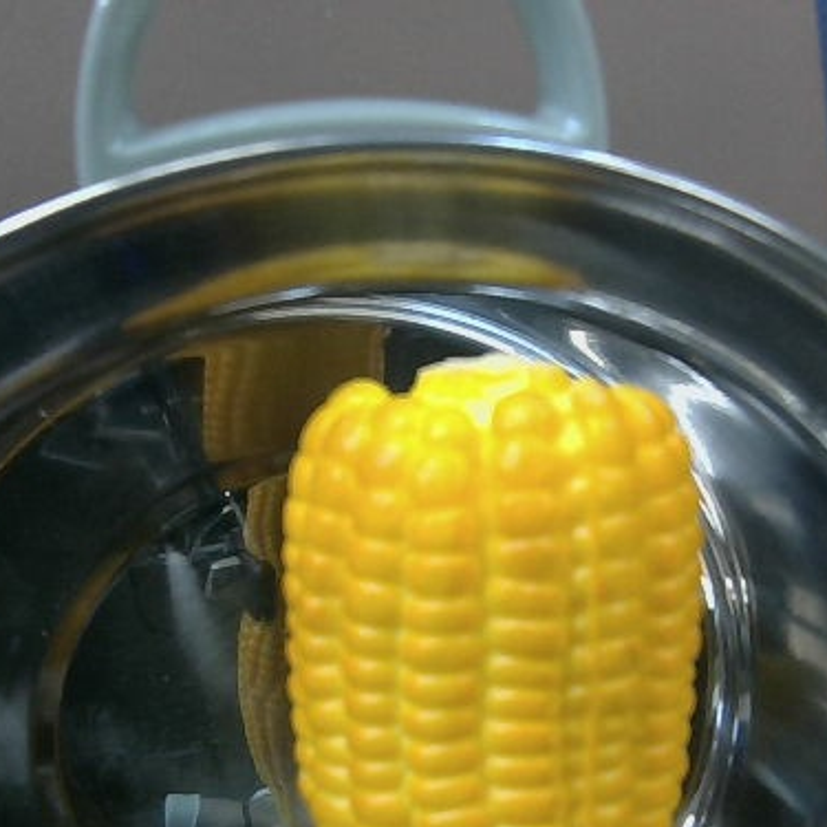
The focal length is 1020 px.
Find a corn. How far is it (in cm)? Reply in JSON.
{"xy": [490, 550], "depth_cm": 11.1}
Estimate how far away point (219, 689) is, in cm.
24.6
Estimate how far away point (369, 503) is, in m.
0.113
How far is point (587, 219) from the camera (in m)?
0.139
